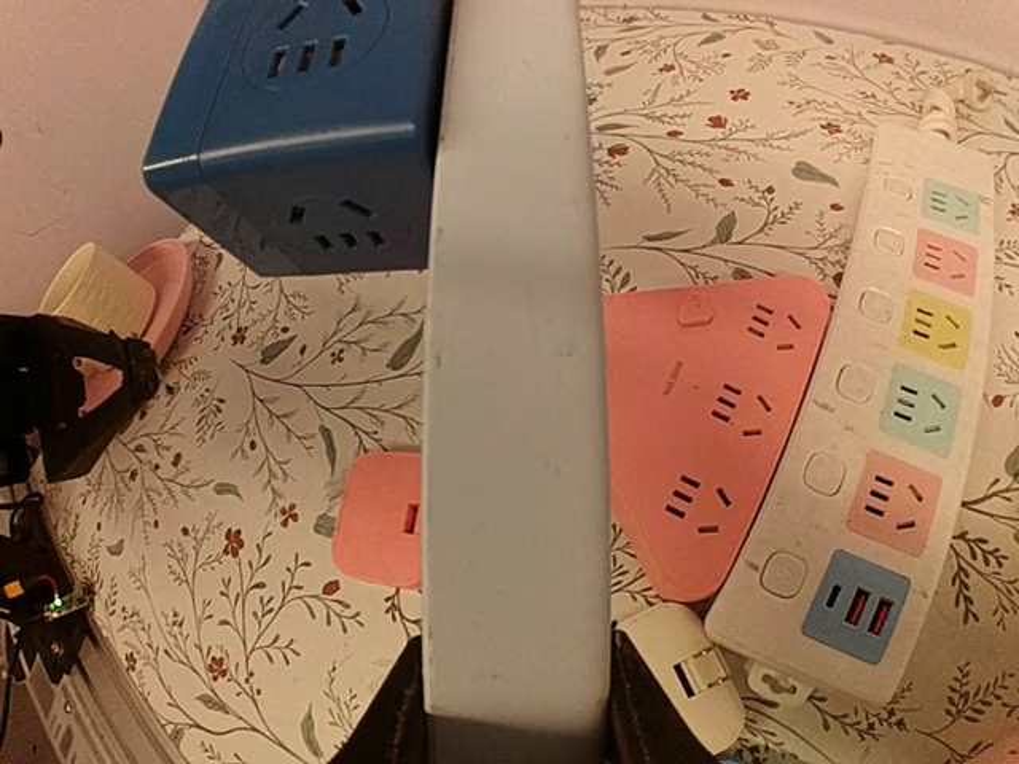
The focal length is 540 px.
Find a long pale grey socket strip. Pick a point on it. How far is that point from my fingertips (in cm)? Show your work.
Where the fingertips would meet: pixel (519, 657), depth: about 9.3 cm
Long pale grey socket strip: pixel (515, 349), depth: about 7.7 cm
Ahead = object depth - fingertip depth = 7.7 - 9.3 = -1.6 cm
Right of the fingertips: about -0.1 cm
Down from the fingertips: about -5.7 cm
Straight-line distance = sqrt(ahead^2 + right^2 + down^2) = sqrt((-1.6)^2 + (-0.1)^2 + (-5.7)^2) = 5.9 cm
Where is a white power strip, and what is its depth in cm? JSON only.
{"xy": [825, 596], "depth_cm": 15.9}
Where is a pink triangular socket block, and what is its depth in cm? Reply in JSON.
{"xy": [709, 365], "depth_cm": 20.9}
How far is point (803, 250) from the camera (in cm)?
26.1
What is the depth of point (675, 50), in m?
0.387
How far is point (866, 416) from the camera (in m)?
0.183
